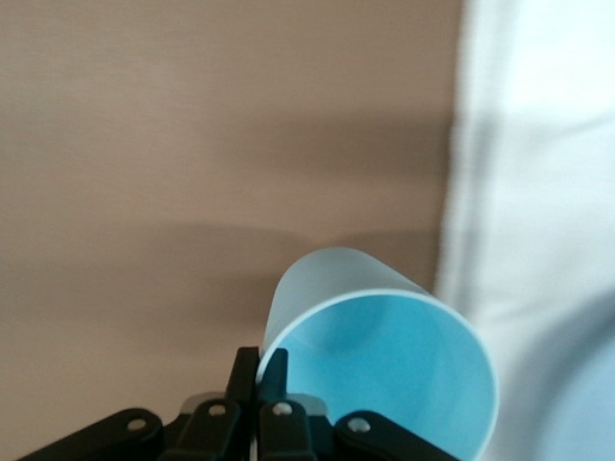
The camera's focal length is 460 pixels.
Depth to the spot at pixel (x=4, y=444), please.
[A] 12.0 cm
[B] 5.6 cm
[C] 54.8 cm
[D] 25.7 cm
[D]
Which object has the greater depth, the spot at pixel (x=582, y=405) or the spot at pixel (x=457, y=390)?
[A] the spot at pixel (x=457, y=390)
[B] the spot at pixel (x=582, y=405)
[B]
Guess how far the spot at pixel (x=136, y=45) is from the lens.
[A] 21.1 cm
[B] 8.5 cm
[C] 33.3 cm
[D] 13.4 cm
[A]
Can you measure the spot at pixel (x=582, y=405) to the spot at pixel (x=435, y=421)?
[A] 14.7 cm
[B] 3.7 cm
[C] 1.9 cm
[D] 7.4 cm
[A]
